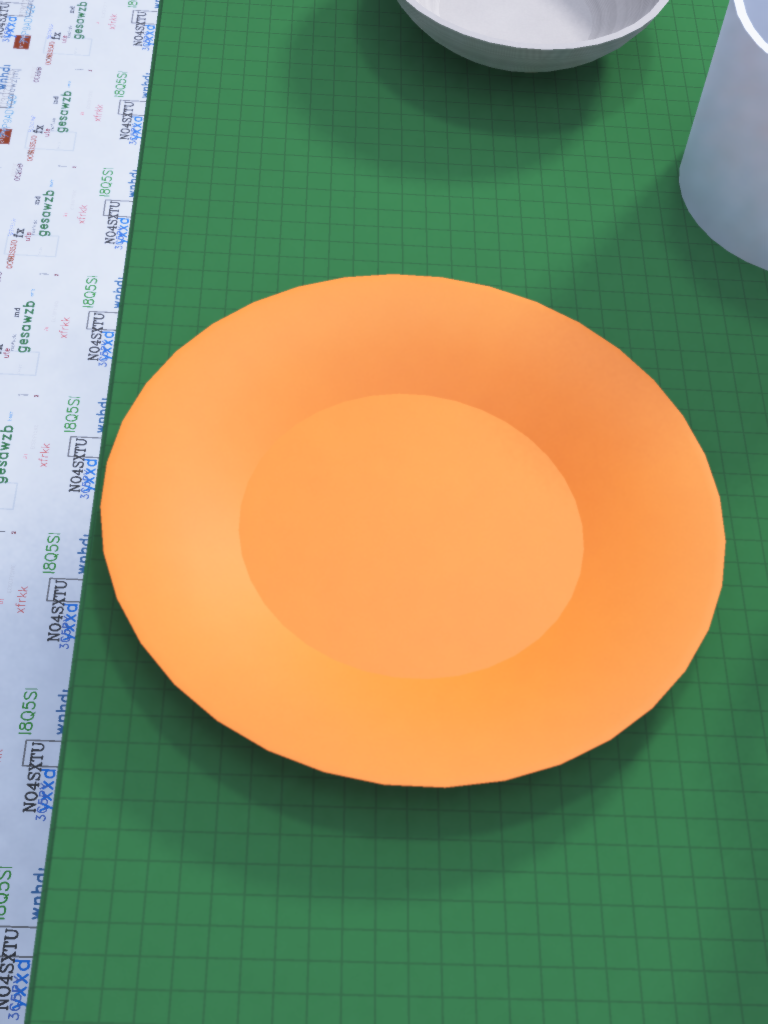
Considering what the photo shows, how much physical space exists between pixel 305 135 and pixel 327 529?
18.1 cm

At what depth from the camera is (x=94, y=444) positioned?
152.8 centimetres

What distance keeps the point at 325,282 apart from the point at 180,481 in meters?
0.090

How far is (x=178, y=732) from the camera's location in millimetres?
443

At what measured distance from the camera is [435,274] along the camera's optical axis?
55.2cm

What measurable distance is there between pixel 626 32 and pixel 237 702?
0.305m

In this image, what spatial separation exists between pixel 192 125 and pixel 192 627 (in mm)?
226

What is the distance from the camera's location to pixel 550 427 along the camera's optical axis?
50.7cm

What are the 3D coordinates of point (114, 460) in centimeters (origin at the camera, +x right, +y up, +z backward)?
(-8.1, 1.5, -47.4)

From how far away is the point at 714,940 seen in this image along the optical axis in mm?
419

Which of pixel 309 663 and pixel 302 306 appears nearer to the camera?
pixel 309 663

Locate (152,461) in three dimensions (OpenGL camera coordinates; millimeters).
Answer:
(-70, 15, -479)

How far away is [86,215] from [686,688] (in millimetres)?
1360

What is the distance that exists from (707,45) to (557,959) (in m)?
0.388

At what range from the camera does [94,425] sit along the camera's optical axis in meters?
1.542

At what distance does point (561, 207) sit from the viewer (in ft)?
1.892

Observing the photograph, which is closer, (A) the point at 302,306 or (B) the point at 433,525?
(B) the point at 433,525

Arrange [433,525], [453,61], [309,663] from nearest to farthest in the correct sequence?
1. [309,663]
2. [433,525]
3. [453,61]

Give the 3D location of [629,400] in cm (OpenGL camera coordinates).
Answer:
(7.9, 3.6, -50.6)

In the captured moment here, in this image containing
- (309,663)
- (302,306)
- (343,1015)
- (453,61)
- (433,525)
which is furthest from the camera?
(453,61)

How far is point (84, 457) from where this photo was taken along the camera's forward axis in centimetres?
151.9

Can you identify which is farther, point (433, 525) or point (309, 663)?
point (433, 525)

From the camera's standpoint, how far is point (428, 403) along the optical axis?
1.684 feet
